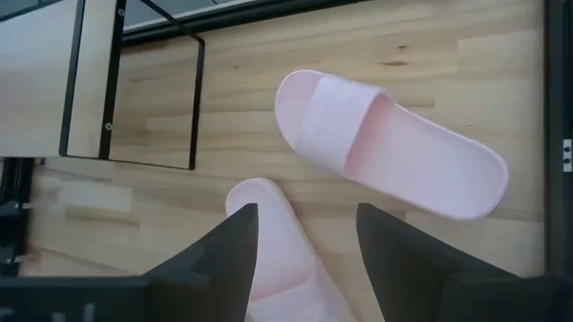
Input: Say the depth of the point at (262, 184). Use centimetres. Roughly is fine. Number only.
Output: 34
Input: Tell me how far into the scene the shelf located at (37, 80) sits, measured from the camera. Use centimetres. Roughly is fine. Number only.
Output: 34
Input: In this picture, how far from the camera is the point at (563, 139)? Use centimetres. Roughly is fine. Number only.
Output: 25
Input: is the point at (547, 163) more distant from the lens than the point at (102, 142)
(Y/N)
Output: N
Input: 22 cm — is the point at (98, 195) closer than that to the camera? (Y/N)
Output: N
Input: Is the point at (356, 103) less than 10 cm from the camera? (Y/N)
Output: N
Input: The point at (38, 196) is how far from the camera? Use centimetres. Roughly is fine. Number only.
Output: 59
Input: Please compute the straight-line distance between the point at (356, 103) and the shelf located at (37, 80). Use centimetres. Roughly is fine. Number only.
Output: 37
